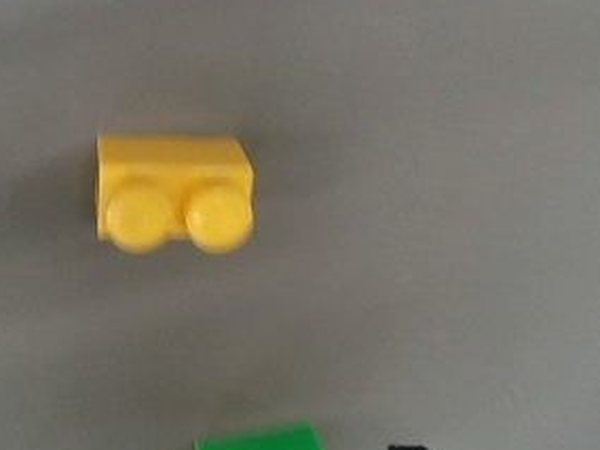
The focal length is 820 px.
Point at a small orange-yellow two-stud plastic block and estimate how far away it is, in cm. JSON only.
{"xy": [165, 186], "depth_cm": 32.5}
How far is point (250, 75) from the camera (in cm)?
35.5
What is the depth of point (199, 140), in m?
0.357
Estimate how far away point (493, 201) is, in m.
0.397
